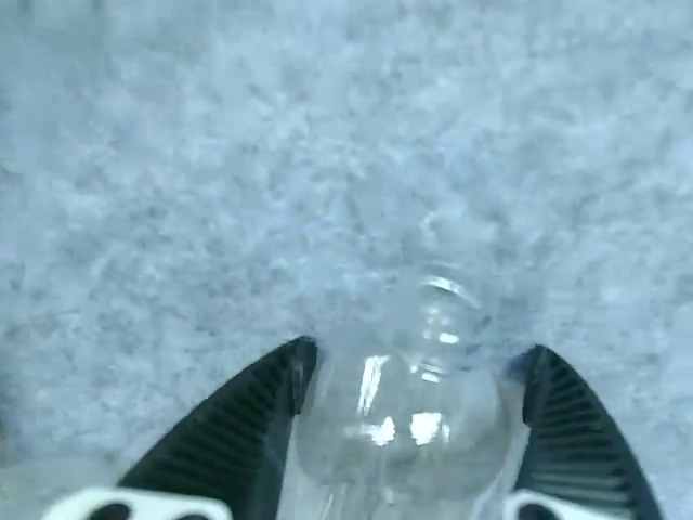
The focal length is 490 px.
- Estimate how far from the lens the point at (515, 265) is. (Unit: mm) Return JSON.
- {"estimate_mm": 107}
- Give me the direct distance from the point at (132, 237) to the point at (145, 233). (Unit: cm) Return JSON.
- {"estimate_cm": 0.3}
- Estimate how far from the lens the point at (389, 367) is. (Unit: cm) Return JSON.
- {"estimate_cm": 11.4}
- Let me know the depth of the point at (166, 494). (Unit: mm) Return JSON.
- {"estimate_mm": 76}
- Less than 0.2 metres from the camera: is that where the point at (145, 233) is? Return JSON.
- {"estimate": true}
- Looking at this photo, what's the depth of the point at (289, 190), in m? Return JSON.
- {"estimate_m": 0.101}
